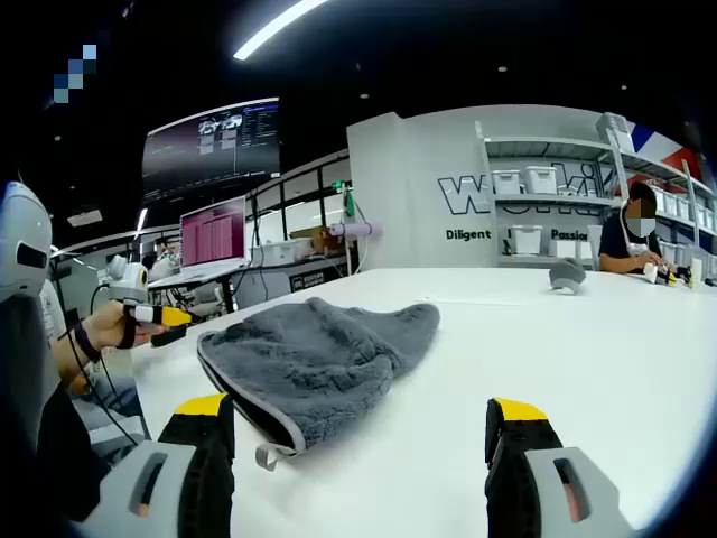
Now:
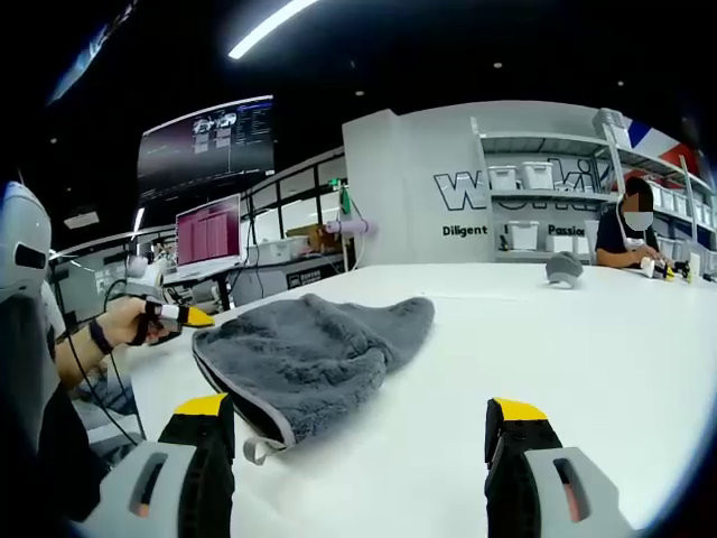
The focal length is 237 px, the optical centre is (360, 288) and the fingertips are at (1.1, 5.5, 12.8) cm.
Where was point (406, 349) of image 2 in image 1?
[412, 355]
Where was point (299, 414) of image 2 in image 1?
[310, 420]
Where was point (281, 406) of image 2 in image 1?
[291, 412]
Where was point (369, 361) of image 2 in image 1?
[377, 368]
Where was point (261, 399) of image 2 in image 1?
[270, 405]
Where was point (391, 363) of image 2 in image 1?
[398, 369]
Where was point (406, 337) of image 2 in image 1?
[412, 344]
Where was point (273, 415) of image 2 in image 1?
[284, 421]
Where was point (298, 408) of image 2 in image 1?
[308, 414]
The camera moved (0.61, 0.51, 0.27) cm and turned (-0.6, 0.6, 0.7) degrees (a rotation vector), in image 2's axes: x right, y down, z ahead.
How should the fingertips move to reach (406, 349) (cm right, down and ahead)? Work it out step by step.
Match in image 1: (412, 355)
Lens distortion: small
Without the rotation = (412, 355) rotated by (0.6, -0.6, -0.7) degrees = (410, 352)
Shift in x = 410 − 406 = 4 px, too small to triangulate
Estimated depth ≈ 27.6 cm
Right of the camera ≈ 5.5 cm
Down from the camera ≈ 7.4 cm
Offset = (right, down, depth) − fingertips = (5.5, 7.4, 27.6) − (1.1, 5.5, 12.8) = (4.4, 1.9, 14.8) cm
Between the fingers? no
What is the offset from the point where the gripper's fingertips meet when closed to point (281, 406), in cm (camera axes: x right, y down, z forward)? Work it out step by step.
Match in image 1: (291, 412)
Lens distortion: too large to triangulate
Estimated depth ≈ 15.0 cm
Right of the camera ≈ -5.8 cm
Down from the camera ≈ 8.6 cm
Offset = (right, down, depth) − fingertips = (-5.8, 8.6, 15.0) − (1.1, 5.5, 12.8) = (-6.9, 3.1, 2.2) cm
Between the fingers? no
